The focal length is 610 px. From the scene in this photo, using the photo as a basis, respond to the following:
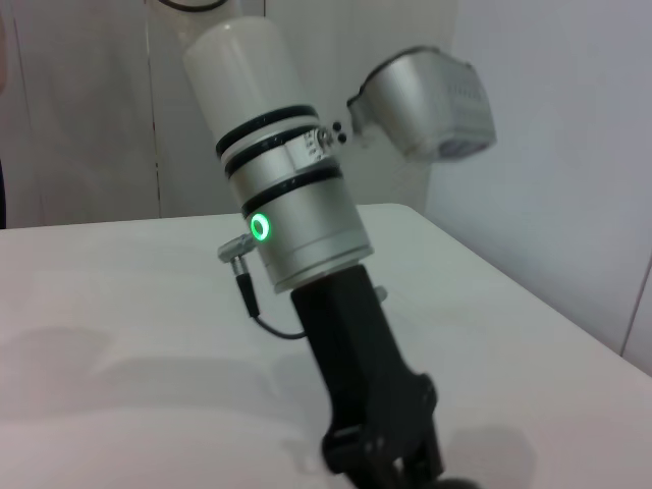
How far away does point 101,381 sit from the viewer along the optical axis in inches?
18.37

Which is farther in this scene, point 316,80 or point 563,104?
point 316,80

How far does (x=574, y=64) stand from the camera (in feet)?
2.075

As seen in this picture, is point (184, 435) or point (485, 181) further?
point (485, 181)

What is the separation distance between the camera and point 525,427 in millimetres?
459

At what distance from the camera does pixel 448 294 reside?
2.087 feet

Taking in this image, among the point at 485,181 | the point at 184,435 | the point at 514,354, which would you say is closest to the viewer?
the point at 184,435

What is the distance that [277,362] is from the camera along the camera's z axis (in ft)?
1.660

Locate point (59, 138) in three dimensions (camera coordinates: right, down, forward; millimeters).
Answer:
(-743, -295, 1693)

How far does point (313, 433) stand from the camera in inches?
17.05

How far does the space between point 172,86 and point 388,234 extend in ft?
4.079

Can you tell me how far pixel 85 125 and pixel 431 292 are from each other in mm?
1388

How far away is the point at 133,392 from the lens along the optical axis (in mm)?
458

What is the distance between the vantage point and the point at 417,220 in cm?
81.8

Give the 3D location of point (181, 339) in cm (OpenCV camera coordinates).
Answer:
(-12.8, 7.9, 52.4)

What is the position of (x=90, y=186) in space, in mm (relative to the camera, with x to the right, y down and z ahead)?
(-691, -170, 1771)

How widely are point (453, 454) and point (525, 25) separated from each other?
1.594 ft

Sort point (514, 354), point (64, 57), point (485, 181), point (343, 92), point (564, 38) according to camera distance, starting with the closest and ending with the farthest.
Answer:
point (514, 354) < point (564, 38) < point (485, 181) < point (343, 92) < point (64, 57)

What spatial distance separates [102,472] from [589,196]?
20.05 inches

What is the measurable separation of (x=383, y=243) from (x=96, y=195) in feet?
4.223

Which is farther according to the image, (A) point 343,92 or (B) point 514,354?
(A) point 343,92

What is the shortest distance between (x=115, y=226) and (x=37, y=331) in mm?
225

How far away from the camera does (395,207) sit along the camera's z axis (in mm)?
858
